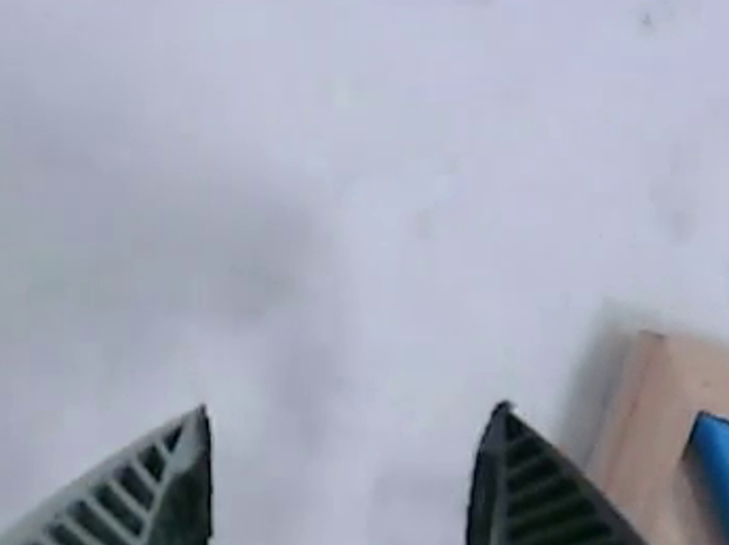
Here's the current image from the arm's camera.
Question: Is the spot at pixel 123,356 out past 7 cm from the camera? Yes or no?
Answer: Yes.

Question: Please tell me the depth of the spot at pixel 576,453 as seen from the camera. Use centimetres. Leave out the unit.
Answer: 16.0

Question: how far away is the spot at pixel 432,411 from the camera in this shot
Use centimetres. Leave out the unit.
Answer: 15.6

